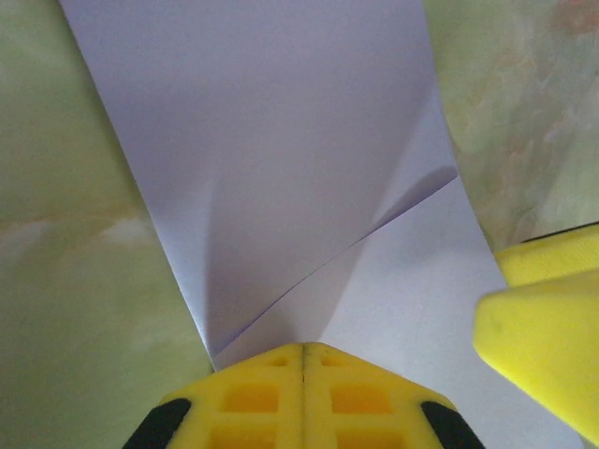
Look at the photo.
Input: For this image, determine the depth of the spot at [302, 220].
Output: Approximately 0.094 metres.
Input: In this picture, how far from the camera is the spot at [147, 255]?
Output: Roughly 0.073 metres.
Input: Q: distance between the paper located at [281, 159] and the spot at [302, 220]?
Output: Around 0.016 metres.
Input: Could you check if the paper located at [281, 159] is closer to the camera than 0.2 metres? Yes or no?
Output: yes
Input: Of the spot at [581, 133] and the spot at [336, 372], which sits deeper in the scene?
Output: The spot at [581, 133], I'd say.
